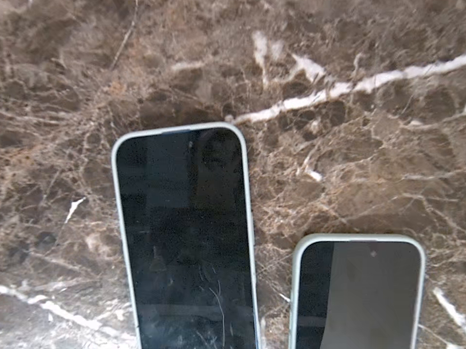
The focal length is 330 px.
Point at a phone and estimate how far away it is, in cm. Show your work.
Pixel: (178, 169)
Edge pixels: (126, 266), (253, 252)
Apparent size = sqrt((253 - 126)**2 + (266 - 252)**2) = 128 px
Physical size ~ 7.3 cm
Distance = focal length * physical size / apparent size = 330 * 7.3 / 128 = 18.8 cm
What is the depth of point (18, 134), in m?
0.18
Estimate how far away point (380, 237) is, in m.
0.19
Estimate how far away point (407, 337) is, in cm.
19.8
